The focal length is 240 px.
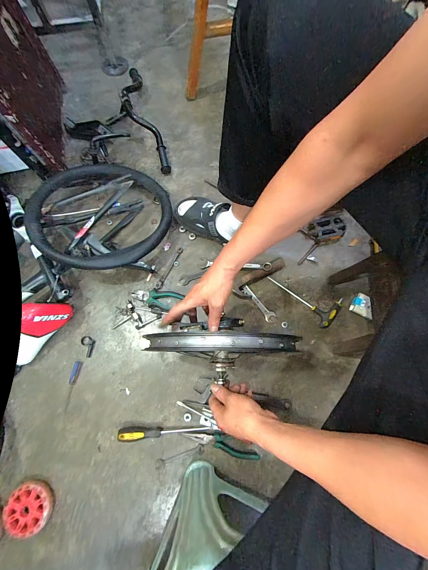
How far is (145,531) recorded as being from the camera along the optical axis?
0.533 m

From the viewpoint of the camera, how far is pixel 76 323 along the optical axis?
66.3cm

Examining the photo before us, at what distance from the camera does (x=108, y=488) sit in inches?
21.81

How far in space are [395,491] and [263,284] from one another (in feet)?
1.625

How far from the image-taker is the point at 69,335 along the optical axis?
652 millimetres

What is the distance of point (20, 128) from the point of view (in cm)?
62.1

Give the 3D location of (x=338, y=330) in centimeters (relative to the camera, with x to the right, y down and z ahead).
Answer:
(33.9, 12.3, 65.0)

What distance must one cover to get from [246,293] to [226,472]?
0.437m

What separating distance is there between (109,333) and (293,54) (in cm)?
67.5

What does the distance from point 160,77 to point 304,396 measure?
1.234m

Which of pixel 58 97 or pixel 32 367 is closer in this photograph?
pixel 32 367

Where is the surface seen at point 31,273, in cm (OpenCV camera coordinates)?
(-55.3, -3.6, 72.1)

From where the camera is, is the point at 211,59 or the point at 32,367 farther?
the point at 211,59

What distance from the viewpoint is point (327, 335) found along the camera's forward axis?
0.648m

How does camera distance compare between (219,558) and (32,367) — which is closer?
(219,558)

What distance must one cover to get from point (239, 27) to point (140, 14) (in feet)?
3.751

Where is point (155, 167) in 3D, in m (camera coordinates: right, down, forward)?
(-0.194, -0.395, 0.798)

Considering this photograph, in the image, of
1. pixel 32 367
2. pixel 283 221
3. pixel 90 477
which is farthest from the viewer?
pixel 32 367

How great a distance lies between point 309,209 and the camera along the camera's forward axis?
31.2cm

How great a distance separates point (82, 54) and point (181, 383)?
1.212m

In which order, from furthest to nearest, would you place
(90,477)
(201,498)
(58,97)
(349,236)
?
(58,97)
(349,236)
(90,477)
(201,498)

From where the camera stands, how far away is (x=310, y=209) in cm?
31.2

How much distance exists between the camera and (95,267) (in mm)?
600
